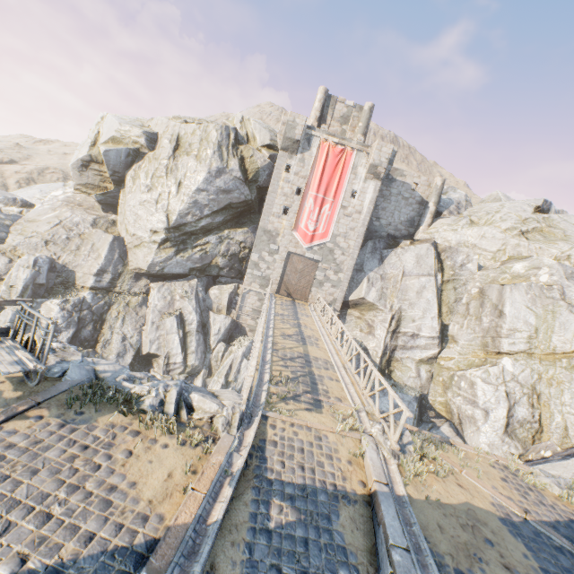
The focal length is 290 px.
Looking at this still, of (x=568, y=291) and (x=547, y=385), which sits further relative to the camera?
(x=568, y=291)

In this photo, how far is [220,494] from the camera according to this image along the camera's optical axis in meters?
5.22

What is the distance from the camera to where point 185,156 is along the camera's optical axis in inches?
989

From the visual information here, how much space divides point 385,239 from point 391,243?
0.70 metres

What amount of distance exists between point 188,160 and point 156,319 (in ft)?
45.3

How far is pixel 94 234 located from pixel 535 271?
117ft

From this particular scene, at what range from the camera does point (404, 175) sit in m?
27.3

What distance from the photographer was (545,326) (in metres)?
18.9

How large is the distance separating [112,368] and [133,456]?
310 centimetres

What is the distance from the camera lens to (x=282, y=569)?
4828mm

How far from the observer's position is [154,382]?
24.5ft

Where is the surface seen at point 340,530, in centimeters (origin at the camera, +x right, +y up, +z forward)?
(106, -482, 568)

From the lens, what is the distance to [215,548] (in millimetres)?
4840

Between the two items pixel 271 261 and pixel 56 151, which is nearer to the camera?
pixel 271 261

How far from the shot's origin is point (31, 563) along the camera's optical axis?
3.59 metres

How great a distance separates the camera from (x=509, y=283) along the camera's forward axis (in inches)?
868

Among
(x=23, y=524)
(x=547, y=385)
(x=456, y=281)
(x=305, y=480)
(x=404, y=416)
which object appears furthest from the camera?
(x=456, y=281)

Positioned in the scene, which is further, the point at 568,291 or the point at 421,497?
the point at 568,291

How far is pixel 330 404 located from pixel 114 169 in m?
28.3

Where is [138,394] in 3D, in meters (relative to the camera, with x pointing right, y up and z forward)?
(-3.61, -2.61, 6.98)

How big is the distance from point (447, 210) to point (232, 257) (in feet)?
70.2

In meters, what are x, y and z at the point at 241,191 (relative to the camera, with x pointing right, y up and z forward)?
(-4.01, 8.46, 25.42)

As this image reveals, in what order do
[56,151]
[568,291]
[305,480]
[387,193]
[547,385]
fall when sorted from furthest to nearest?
[56,151] → [387,193] → [568,291] → [547,385] → [305,480]
